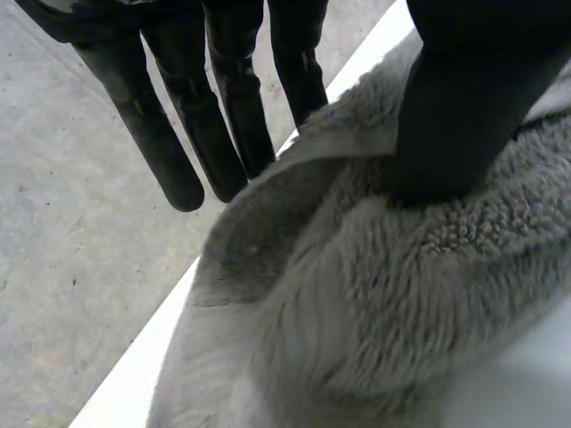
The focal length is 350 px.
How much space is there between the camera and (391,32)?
55.0 cm

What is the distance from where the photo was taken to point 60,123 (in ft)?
1.41

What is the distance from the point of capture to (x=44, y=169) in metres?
0.41

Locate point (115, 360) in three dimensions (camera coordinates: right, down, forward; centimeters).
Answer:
(-20.7, 17.5, 42.2)

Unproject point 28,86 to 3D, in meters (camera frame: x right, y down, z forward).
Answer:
(-0.310, -0.156, 0.417)

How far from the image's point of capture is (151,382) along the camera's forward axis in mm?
284

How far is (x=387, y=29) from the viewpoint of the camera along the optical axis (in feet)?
1.97

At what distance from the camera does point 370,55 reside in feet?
1.78

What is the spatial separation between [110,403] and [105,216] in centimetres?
21.9

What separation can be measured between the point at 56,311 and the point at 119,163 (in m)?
0.19

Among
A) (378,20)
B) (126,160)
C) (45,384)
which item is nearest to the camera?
(45,384)

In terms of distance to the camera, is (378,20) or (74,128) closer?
(74,128)

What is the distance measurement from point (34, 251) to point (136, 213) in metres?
0.12

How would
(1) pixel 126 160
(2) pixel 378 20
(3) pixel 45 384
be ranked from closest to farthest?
(3) pixel 45 384 < (1) pixel 126 160 < (2) pixel 378 20

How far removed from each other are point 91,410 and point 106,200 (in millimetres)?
240

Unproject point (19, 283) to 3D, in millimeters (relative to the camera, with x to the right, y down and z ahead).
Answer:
(-297, 75, 386)

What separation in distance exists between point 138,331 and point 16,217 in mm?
193

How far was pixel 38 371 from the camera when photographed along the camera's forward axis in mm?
384

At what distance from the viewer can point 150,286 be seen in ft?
1.50

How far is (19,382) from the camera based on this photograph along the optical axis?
374 mm

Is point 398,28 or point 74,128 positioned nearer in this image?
point 74,128

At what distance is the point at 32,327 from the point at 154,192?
209 mm

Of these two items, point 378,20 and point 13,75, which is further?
point 378,20
